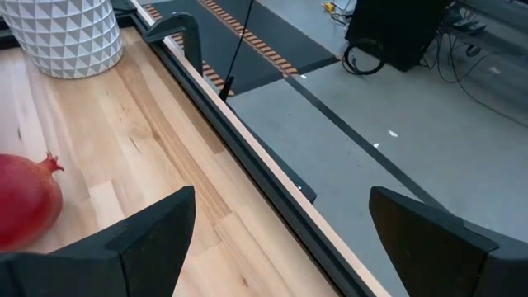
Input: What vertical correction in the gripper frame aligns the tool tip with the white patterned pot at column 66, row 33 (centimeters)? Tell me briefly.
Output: Go 8 centimeters up.
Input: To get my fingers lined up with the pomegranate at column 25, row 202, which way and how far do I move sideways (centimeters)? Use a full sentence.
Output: For the fingers to line up with the pomegranate at column 25, row 202, the hand should shift 20 centimeters to the left.
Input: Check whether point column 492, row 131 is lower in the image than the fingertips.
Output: No.
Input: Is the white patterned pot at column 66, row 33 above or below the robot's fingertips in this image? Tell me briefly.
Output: In the image, the white patterned pot at column 66, row 33 is above the robot's fingertips.
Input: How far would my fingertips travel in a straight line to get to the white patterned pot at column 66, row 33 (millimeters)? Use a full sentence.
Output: The white patterned pot at column 66, row 33 sits 396 millimeters from the gripper's fingertips.
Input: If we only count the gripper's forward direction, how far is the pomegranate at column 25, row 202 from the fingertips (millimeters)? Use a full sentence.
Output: The forward distance from the fingertips along the tool axis to the pomegranate at column 25, row 202 is 85 millimeters.
